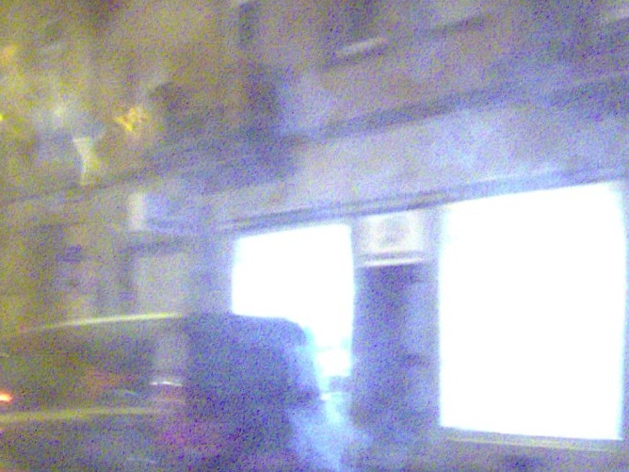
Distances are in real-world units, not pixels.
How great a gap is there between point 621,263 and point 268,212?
15.5ft

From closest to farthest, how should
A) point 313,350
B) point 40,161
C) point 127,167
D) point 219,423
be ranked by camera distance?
point 219,423 < point 313,350 < point 127,167 < point 40,161

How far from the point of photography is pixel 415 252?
10947 millimetres

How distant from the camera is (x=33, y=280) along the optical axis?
15144 mm

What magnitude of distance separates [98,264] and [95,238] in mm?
546

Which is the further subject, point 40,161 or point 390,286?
point 40,161

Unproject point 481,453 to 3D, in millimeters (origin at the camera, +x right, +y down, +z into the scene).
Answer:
(1834, 2308, 9990)

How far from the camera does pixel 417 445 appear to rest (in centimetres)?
1153

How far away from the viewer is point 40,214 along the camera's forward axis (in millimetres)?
17119

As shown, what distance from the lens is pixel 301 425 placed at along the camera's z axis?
6.93 m

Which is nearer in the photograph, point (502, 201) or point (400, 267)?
point (502, 201)

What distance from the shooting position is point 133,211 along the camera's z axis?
1306cm

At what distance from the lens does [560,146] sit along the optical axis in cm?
963

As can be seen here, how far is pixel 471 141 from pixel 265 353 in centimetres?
460

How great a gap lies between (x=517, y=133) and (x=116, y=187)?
25.2 ft

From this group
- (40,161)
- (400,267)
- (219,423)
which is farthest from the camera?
(40,161)

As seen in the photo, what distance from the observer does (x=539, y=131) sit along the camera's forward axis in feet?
32.5

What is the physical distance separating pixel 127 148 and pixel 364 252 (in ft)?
18.3

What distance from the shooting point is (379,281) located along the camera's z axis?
11.7 metres

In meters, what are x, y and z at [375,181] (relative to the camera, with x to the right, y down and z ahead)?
(0.76, -0.63, 11.45)

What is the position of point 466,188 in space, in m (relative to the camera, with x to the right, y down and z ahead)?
(1.70, -0.50, 10.43)

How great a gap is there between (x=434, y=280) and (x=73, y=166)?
760 centimetres

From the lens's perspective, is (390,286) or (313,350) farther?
(390,286)
